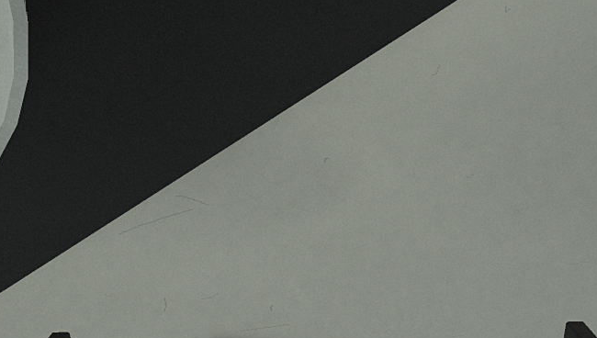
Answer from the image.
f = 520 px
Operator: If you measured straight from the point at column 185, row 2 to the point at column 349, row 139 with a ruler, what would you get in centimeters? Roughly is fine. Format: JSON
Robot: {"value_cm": 8}
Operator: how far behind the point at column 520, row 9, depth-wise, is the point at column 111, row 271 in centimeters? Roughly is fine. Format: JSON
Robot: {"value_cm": 6}
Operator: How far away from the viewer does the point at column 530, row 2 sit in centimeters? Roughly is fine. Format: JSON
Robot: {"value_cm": 18}
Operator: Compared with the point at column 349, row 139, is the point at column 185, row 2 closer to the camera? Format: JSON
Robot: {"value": true}
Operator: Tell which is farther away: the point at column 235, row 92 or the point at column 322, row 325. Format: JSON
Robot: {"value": "point at column 322, row 325"}
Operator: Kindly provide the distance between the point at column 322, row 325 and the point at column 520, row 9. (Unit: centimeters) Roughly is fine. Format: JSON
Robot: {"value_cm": 19}
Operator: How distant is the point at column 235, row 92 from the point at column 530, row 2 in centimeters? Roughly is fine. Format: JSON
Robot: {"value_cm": 11}
